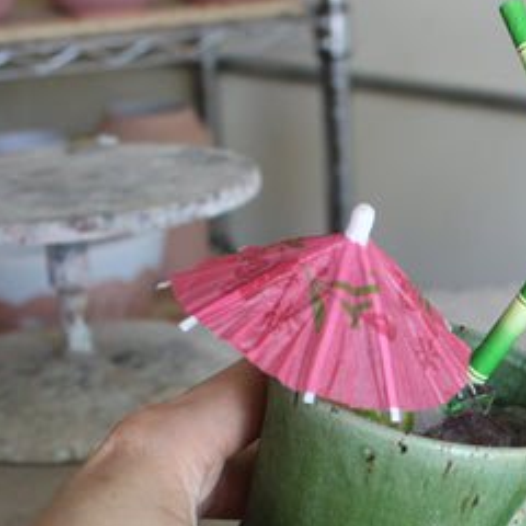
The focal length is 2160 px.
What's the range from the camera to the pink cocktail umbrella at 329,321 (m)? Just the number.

0.547

